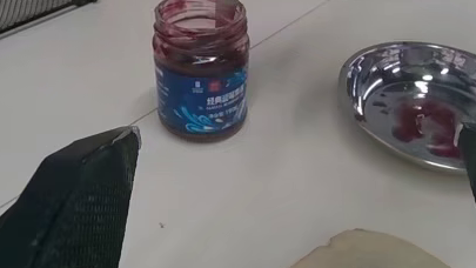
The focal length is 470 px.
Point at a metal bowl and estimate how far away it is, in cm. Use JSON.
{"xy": [411, 93], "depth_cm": 34.3}
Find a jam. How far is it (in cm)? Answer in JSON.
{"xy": [200, 42], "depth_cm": 25.3}
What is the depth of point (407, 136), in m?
0.306
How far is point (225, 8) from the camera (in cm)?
27.5
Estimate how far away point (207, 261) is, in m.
0.226
